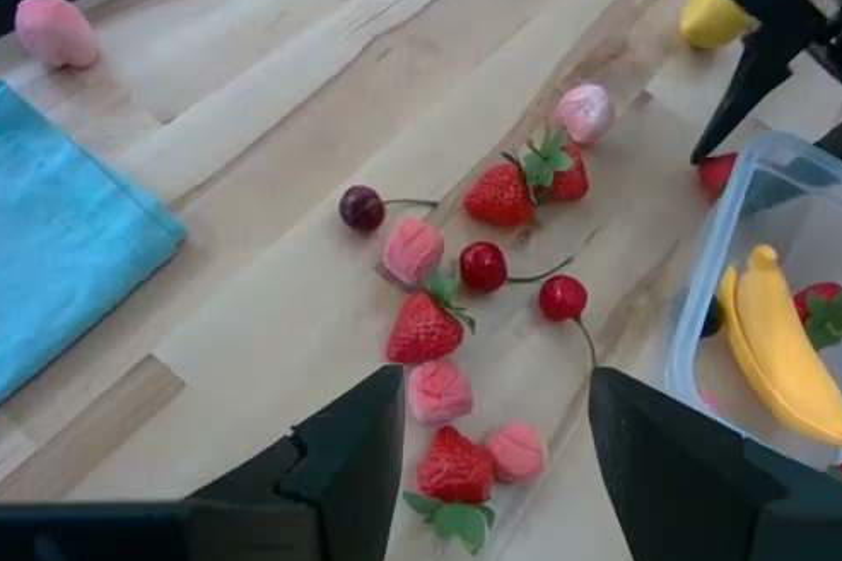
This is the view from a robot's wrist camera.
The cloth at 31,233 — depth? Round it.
Roughly 24 centimetres from the viewpoint.

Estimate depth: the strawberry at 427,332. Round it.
It's roughly 25 centimetres from the lens.

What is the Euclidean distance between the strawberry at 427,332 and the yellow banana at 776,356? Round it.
The distance is about 17 centimetres.

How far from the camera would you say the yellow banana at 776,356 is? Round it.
Around 26 centimetres.

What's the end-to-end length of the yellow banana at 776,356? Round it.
Roughly 8 centimetres at its longest.

